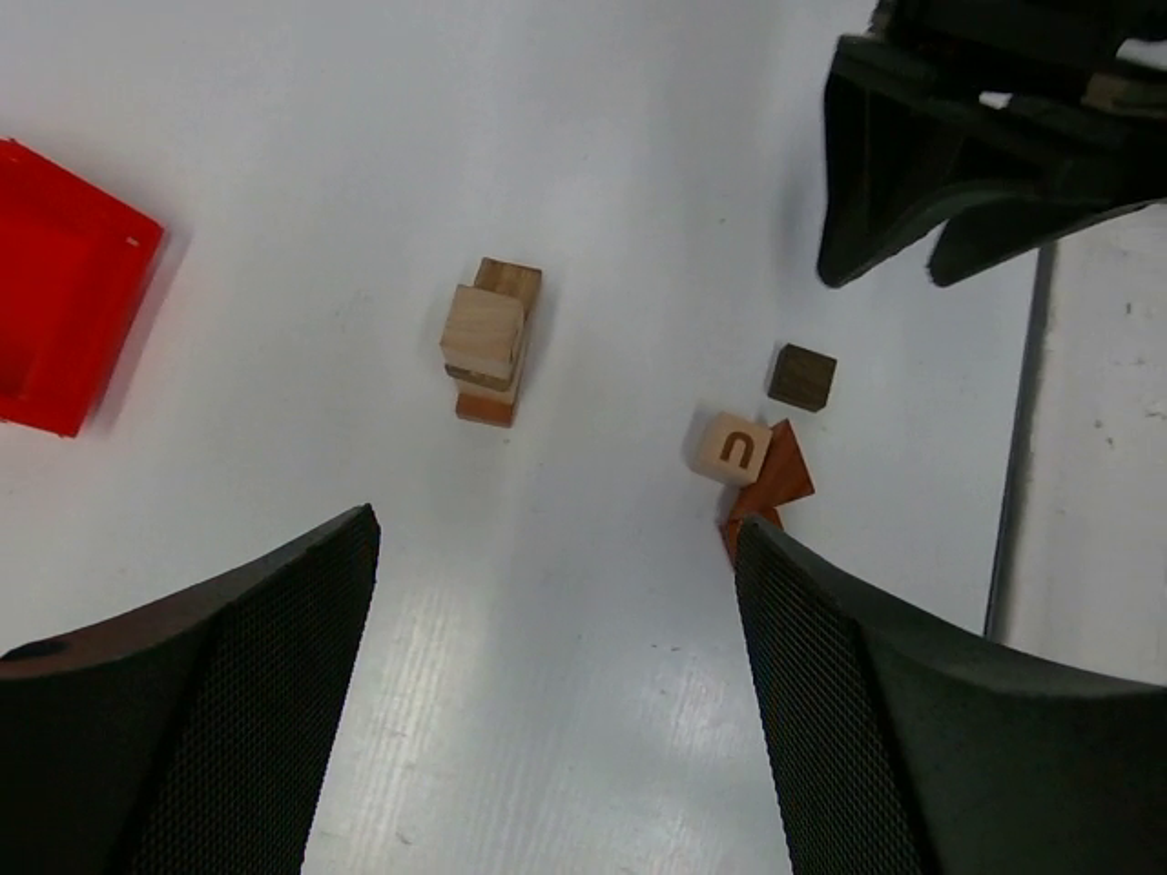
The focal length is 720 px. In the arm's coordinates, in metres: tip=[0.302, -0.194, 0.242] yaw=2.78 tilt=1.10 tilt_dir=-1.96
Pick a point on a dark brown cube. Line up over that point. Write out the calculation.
Dark brown cube: at (805, 372)
Going straight down, the gripper lands at: (548, 570)
Error right in the picture: about 0.139 m
Error up in the picture: about 0.109 m
Picture right, in the arm's axes = (cos(yaw), sin(yaw)) = (cos(2.78), sin(2.78)) = (-0.935, 0.354)
Picture up, in the arm's axes = (-sin(yaw), cos(yaw)) = (-0.354, -0.935)
Move = error right * picture right + error up * picture up = 0.139 * (-0.935, 0.354) + 0.109 * (-0.354, -0.935) = (-0.169, -0.053) m
New position = tip + move = (0.302, -0.194) + (-0.169, -0.053) = (0.133, -0.247) m
Distance to move = sqrt((-0.169)^2 + (-0.053)^2) = 0.177 m
Lined up before moving (within 0.02 m)? 0.177 >= 0.02, so no
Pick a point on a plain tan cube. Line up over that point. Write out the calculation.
Plain tan cube: at (735, 445)
Going straight down, the gripper lands at: (548, 570)
Error right in the picture: about 0.095 m
Error up in the picture: about 0.064 m
Picture right, in the arm's axes = (cos(yaw), sin(yaw)) = (cos(2.78), sin(2.78)) = (-0.935, 0.354)
Picture up, in the arm's axes = (-sin(yaw), cos(yaw)) = (-0.354, -0.935)
Move = error right * picture right + error up * picture up = 0.095 * (-0.935, 0.354) + 0.064 * (-0.354, -0.935) = (-0.111, -0.026) m
New position = tip + move = (0.302, -0.194) + (-0.111, -0.026) = (0.191, -0.220) m
Distance to move = sqrt((-0.111)^2 + (-0.026)^2) = 0.114 m
Lined up before moving (within 0.02 m)? 0.114 >= 0.02, so no
